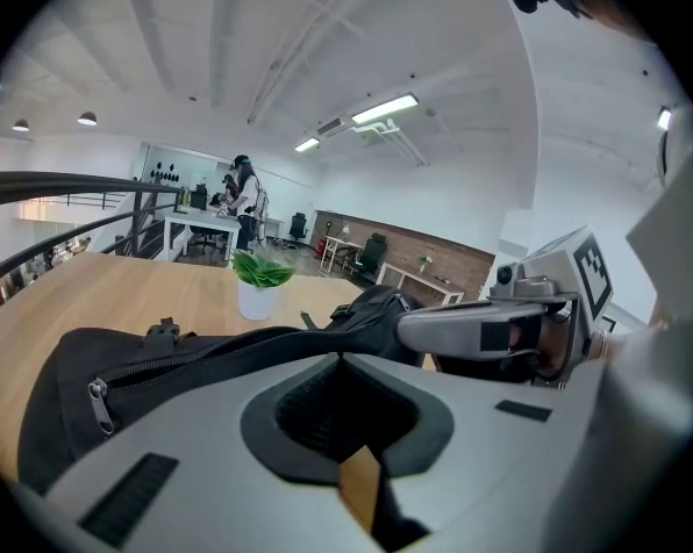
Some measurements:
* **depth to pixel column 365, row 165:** 4.12 m
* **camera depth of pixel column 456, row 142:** 2.17 m
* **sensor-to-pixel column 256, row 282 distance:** 0.34 m
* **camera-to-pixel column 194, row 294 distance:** 0.37 m
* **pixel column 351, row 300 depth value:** 0.71 m
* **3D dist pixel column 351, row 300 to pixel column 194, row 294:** 0.54 m
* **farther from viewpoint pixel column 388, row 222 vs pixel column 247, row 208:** pixel column 388, row 222
